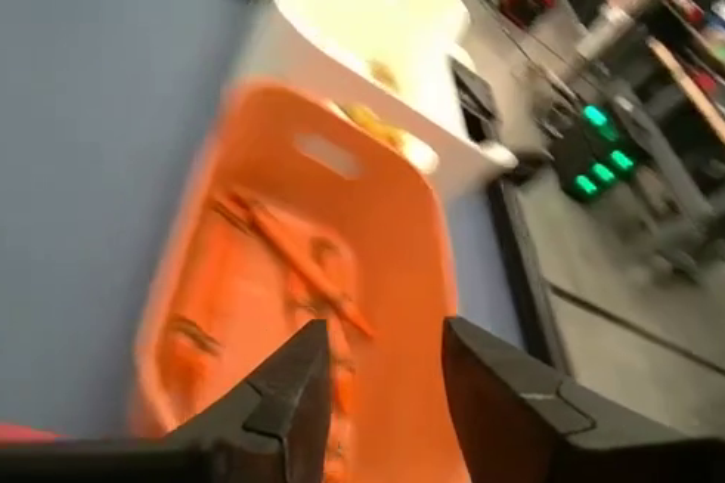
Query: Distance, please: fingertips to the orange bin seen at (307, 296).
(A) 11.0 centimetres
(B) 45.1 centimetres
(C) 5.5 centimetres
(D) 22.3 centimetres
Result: (A)
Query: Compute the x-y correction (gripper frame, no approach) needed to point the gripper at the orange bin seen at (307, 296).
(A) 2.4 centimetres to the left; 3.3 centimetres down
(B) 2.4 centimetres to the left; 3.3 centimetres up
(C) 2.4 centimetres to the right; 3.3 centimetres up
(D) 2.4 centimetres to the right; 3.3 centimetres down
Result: (A)
